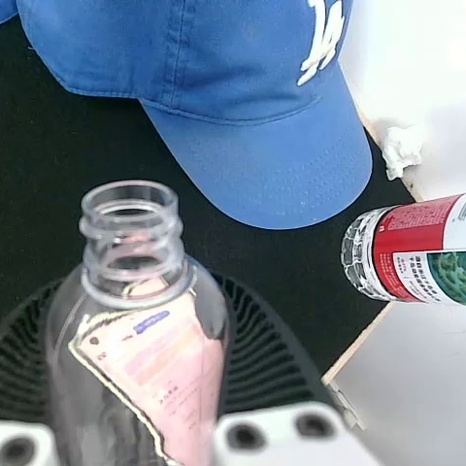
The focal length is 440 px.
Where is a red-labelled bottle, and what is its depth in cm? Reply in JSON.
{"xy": [418, 249], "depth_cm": 23.0}
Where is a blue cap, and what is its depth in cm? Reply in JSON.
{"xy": [206, 96], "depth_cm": 22.2}
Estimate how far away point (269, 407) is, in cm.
8.5
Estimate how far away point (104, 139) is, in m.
0.253
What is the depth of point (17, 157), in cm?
24.0
